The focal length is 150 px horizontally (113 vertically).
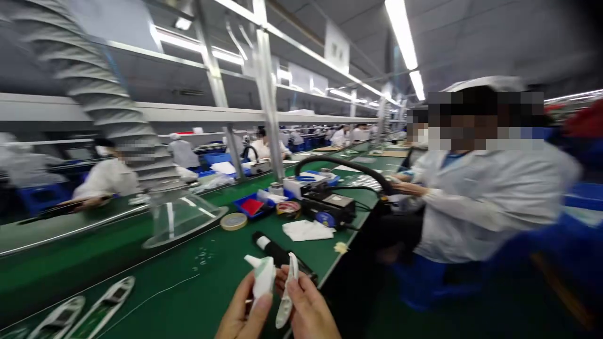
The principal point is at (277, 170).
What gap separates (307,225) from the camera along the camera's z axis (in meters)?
0.47

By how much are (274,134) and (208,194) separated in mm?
613

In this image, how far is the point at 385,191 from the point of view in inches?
19.15

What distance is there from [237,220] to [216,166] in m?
0.77

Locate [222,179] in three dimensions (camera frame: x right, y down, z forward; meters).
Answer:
(-0.352, 0.079, 0.937)

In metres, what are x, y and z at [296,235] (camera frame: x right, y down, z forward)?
(0.052, 0.250, 0.424)

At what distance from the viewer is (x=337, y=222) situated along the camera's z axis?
1.430 ft

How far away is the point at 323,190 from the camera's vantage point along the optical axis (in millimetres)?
476

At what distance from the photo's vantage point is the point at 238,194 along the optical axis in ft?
2.83

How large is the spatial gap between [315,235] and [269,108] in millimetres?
601

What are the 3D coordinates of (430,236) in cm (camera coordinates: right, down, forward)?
(63.6, 36.7, 61.1)

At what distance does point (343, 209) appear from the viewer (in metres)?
0.43

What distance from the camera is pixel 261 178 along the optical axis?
1.16 meters

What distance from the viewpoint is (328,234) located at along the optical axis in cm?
42.0

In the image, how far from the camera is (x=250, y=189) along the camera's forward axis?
3.105ft
